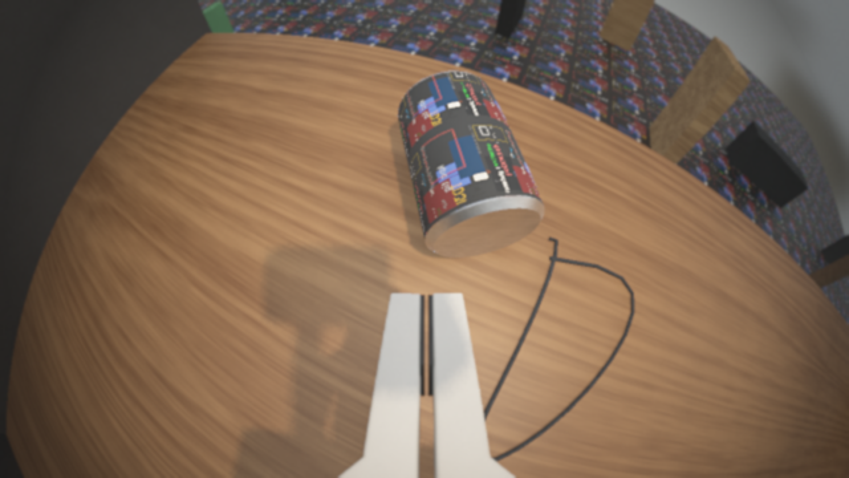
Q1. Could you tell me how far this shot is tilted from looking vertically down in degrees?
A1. 23

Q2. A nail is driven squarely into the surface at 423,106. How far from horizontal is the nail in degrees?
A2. 52

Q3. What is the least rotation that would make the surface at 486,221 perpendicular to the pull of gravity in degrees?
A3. 90

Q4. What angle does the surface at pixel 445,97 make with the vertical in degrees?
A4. 75

